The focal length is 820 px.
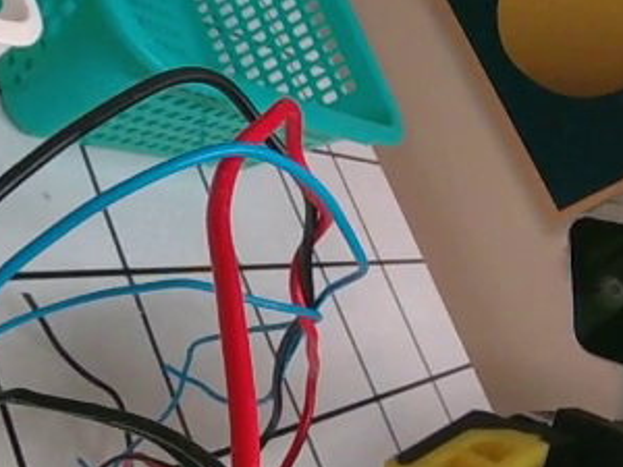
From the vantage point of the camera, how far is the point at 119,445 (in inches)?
13.72

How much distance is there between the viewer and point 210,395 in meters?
0.416

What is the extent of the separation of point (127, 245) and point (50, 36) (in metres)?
0.115

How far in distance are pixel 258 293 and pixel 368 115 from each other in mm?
131

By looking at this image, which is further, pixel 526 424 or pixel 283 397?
pixel 283 397

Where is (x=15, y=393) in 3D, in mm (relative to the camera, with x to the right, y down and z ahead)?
(-117, 63, 313)

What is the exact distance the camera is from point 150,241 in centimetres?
43.5

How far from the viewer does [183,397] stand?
398 millimetres

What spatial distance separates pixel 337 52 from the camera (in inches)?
21.21

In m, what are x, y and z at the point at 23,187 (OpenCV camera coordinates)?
(-0.135, -0.022, 0.375)

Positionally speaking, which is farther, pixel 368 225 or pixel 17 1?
pixel 368 225

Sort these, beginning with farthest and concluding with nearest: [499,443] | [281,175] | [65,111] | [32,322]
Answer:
[281,175], [65,111], [32,322], [499,443]

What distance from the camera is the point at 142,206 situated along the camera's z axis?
443 mm

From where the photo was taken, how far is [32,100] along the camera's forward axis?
372mm

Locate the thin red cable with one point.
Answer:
[235,345]

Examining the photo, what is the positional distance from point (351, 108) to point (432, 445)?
33.8 centimetres

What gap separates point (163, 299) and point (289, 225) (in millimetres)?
174

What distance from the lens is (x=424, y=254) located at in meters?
0.815
